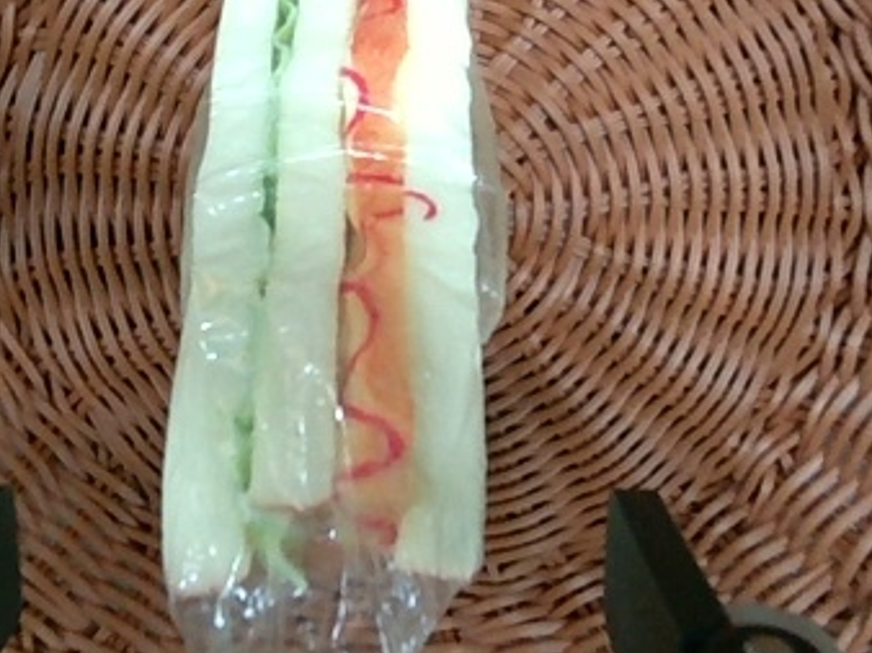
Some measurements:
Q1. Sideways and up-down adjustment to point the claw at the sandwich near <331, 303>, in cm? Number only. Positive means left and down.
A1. [-0.2, -3.4]

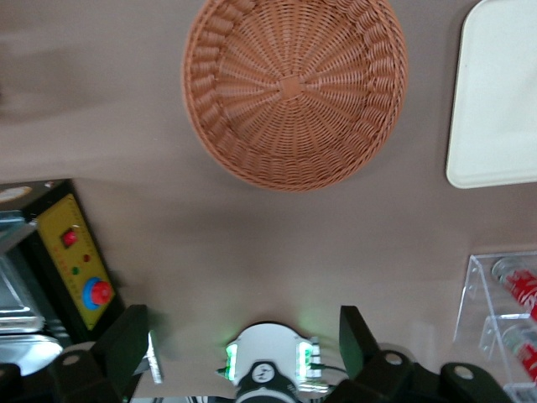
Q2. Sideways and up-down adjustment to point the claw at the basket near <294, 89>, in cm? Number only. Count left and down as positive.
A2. [-4.8, -16.6]

